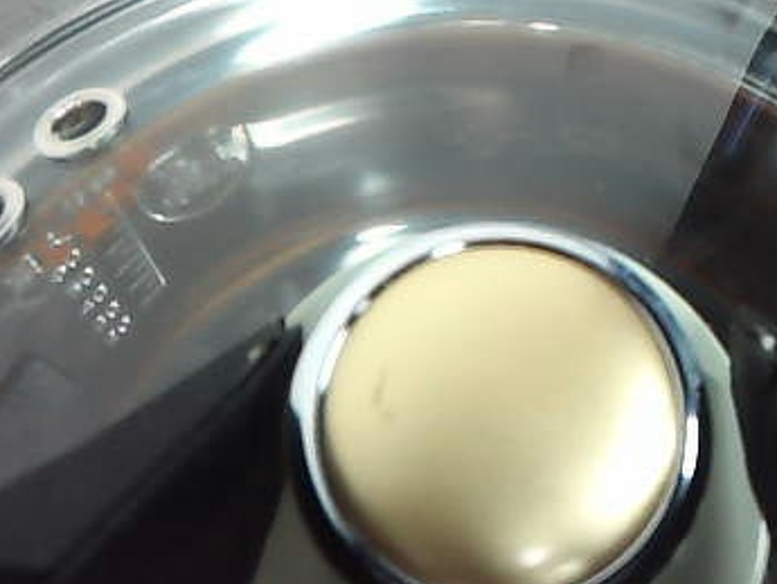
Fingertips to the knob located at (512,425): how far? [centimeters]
1.9 cm
